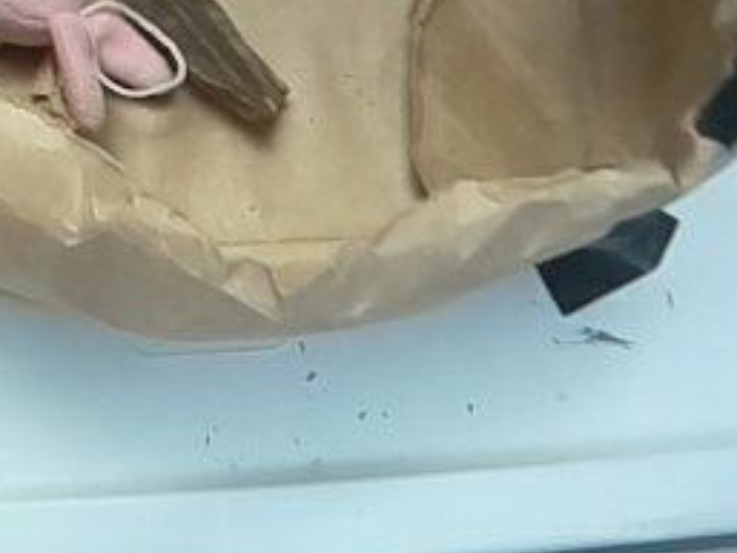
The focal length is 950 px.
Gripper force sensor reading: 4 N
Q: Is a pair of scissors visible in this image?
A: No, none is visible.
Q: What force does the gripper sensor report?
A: 4 N
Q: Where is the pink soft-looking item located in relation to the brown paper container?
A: The pink item is inside the brown paper container.
Q: How far does the camera sit from the spot at pixel (402, 127) (cm)? Round it.
A: Roughly 30 centimeters.
Q: closer one? the spot at pixel (75, 144) / the spot at pixel (643, 290)
A: The spot at pixel (75, 144).
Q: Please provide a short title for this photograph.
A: Open Brown Paper Container on a Pale Surface
